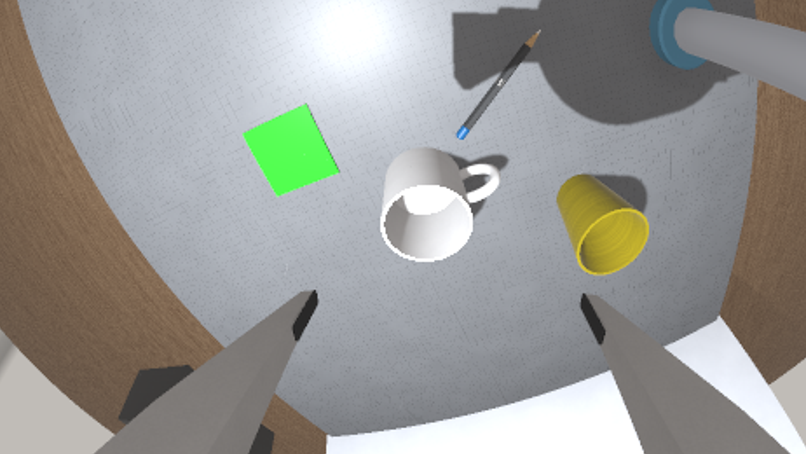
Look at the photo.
Side of the pencil with respect to the end effector: left or right? Answer in a sentence.
Horizontally, the pencil is offset from the gripper to the right.
Robot, how far are your fingertips from the tile? (Unit: cm) Answer in a sentence.
The Euclidean distance from the gripper fingertips to the tile is 31 cm.
With depth held fixed, what translation aligns the gripper with point 156,89? (Unit: cm) Answer in a sentence.
Lining the jaws up with point 156,89 requires a translation of 32 cm to the left and 8 cm up.
How far is the cup at 609,234 laterally from where the fingertips are? (Unit: cm) Answer in a sentence.
The lateral move that lines the hand up with the cup at 609,234 is 18 cm to the right.
does the gripper need to shift right to line up with the mug at 430,212
Nope
